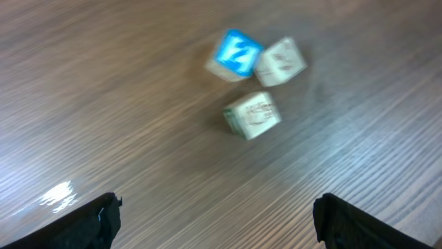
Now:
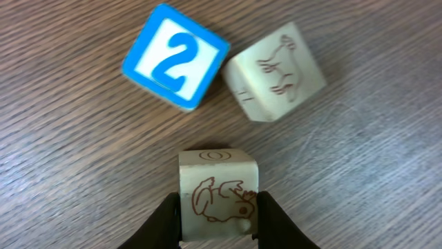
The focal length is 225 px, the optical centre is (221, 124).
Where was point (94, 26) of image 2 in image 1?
[183, 36]
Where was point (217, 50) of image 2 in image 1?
[255, 50]
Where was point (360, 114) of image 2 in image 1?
[323, 84]
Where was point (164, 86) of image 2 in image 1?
[230, 67]
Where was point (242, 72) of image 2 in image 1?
[266, 60]
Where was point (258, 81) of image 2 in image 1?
[273, 64]
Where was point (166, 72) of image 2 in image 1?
[232, 60]
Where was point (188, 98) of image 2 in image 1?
[241, 72]
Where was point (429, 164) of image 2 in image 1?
[362, 113]
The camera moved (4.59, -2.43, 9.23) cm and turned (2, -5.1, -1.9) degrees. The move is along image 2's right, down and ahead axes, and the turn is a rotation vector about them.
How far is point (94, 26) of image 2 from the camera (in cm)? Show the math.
In image 1: (183, 36)
Lens distortion: small
Corrected for the turn = (183, 36) rotated by (-2, 5.1, 1.9) degrees = (206, 45)
Shift in x = 206 − 94 = 112 px
Pixels from centre = 206 − 221 = -15 px
Depth = (focal length × move right − pixels from centre × move ahead) ÷ shift = (225 × 4.59 − (-15) × 9.23) ÷ 112 = (1032.75 − (-138.45)) ÷ 112 = 1171.2 ÷ 112 = 10.5 cm
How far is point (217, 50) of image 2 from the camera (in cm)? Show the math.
In image 1: (255, 50)
Lens distortion: small
Corrected for the turn = (255, 50) rotated by (-2, 5.1, 1.9) degrees = (278, 59)
Shift in x = 278 − 217 = 61 px
Pixels from centre = 278 − 221 = 57 px
Depth = (focal length × move right − pixels from centre × move ahead) ÷ shift = (225 × 4.59 − 57 × 9.23) ÷ 61 = (1032.75 − 526.11) ÷ 61 = 506.64 ÷ 61 = 8.3 cm
